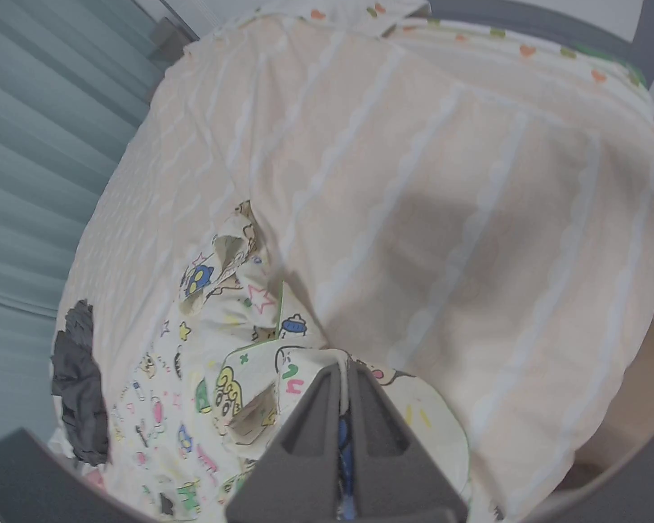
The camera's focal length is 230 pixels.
1. The surface at (154, 173) is how far from the camera, in cm? Answer in JSON.
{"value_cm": 44.4}
2. Next, the distance between the surface at (469, 124) and the surface at (452, 236). I need it in cm. Answer in JSON.
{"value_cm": 11.4}
3. Estimate the camera's range to the surface at (476, 316). I need it in cm. Answer in JSON.
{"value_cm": 15.3}
4. Could you estimate how far the surface at (444, 382) is from the camera, in cm? Answer in JSON.
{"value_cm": 14.8}
5. Tell me the depth offset from the surface at (452, 236) to the surface at (202, 420). I need it in cm. Answer in JSON.
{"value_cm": 3.8}
6. Estimate the distance between the camera and the surface at (469, 124). I need it in cm. Answer in JSON.
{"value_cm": 17.5}
7. Estimate the true distance between the surface at (444, 382) and the surface at (154, 173). I need it in cm. Answer in JSON.
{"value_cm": 63.7}
8. How far does the surface at (543, 341) lie from the point of view of this shot, in cm? Answer in JSON.
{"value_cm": 12.5}
